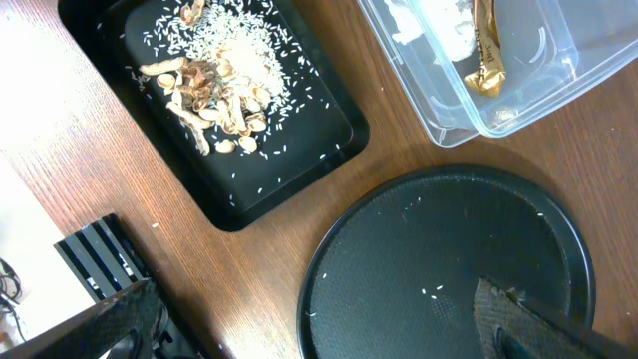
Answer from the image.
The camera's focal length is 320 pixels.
[request] How far do you reckon the surface at (66, 79) is from the surface at (235, 98) in centimeters? Reply in plain English.
[reply] My estimate is 17.5 centimetres.
[request] Along the viewing direction, how far away is the surface at (120, 221) in centimeters? Reply in plain English.
[reply] 35.8 centimetres from the camera.
[request] What's the depth of the surface at (347, 99) in this frame in centimeters? Reply in plain English.
[reply] 33.8 centimetres from the camera.
[request] The surface at (66, 79) — depth in centimeters? Reply in plain English.
[reply] The camera is 33.2 centimetres from the surface at (66, 79).
